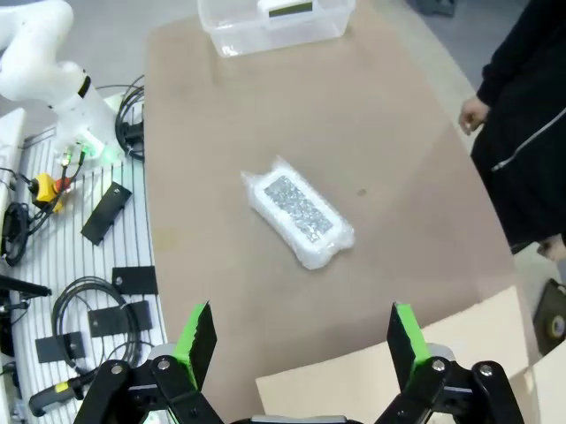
Question: Could you check which is nearer to the camera, pixel (135, 64) or pixel (508, 193)?
Answer: pixel (508, 193)

Question: Is pixel (236, 340) or is pixel (238, 183) the farther one from the camera?
Answer: pixel (238, 183)

Question: the depth at pixel (172, 270)?
Answer: approximately 48.3 cm

Question: how far apart pixel (172, 270) and pixel (508, 193)
Answer: approximately 68.6 cm

Question: Quick one: depth of pixel (163, 18)?
Answer: approximately 202.3 cm

